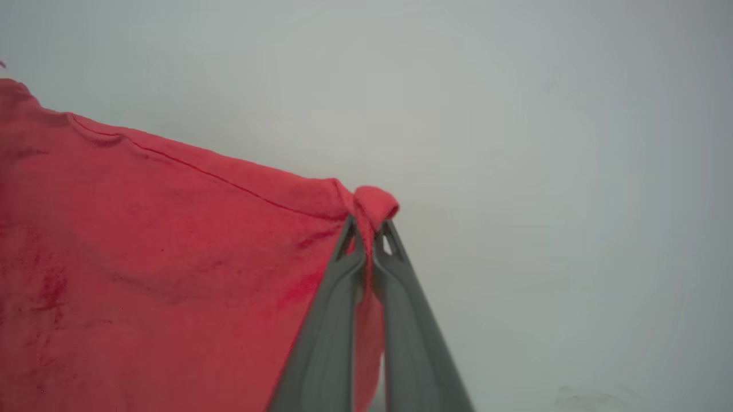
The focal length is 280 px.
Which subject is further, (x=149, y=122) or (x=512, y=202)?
(x=149, y=122)

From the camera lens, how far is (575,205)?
1.081ft

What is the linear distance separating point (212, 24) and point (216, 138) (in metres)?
0.141

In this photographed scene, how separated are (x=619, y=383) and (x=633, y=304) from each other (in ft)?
0.440

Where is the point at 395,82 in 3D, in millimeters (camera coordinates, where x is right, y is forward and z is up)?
(39, 344, 147)

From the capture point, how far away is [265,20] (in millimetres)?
320

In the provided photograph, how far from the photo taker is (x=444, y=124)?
1.134 feet

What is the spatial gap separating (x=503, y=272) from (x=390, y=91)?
264 mm

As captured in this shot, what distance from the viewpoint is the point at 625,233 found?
314mm

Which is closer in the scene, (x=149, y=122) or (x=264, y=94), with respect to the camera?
(x=264, y=94)

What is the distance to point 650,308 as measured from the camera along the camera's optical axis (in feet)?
1.008

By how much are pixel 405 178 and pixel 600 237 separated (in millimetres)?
240

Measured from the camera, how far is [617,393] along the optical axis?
36.1 centimetres

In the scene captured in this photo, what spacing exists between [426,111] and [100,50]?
1.581ft

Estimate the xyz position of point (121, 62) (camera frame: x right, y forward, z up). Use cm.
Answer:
(-35.1, 39.1, 20.2)

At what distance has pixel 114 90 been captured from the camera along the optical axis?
41.5 cm

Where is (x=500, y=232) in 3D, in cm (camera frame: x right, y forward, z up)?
(16.3, 33.2, -3.7)

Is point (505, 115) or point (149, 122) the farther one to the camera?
point (149, 122)

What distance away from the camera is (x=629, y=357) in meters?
0.335

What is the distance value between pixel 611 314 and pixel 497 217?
18.1 centimetres

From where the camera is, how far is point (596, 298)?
1.048 ft
